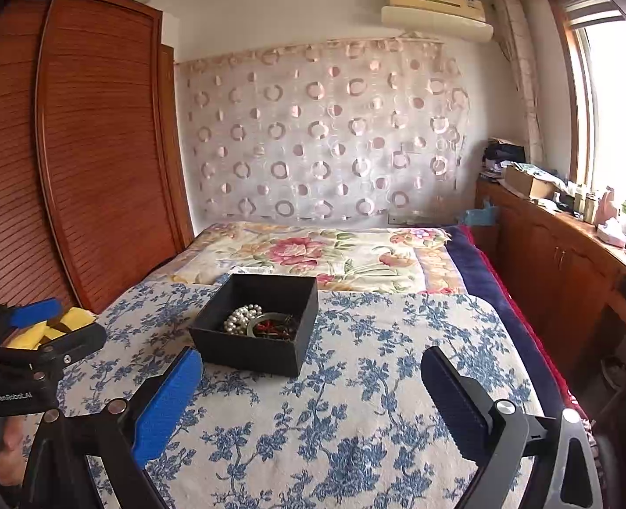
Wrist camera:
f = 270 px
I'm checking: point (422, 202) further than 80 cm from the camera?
Yes.
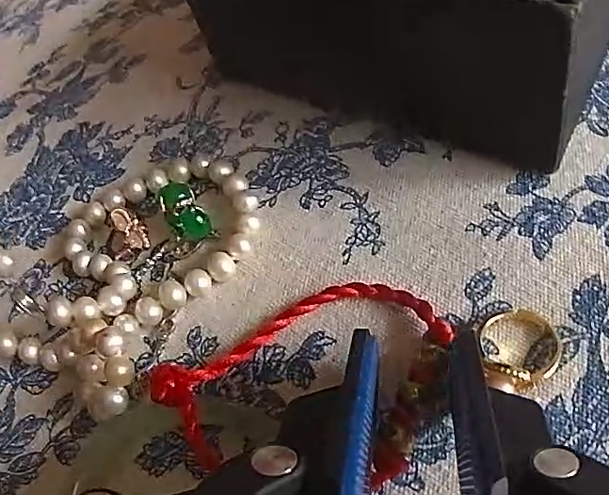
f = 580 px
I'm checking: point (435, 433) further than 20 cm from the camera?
No.
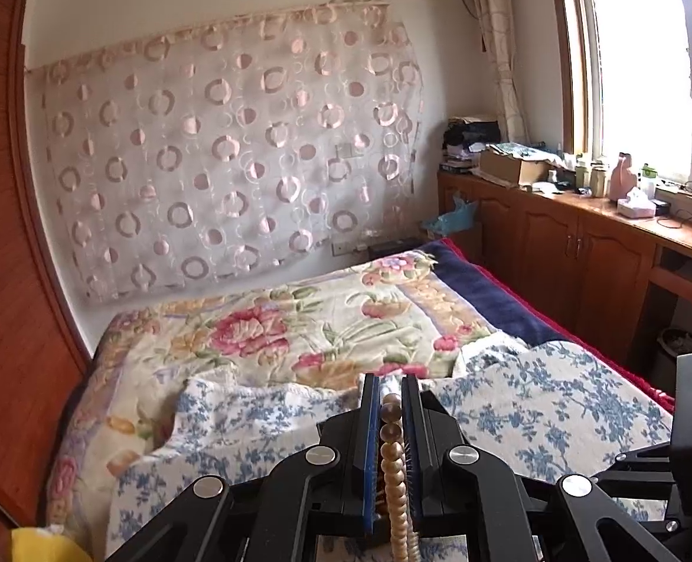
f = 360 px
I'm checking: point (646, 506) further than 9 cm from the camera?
Yes.
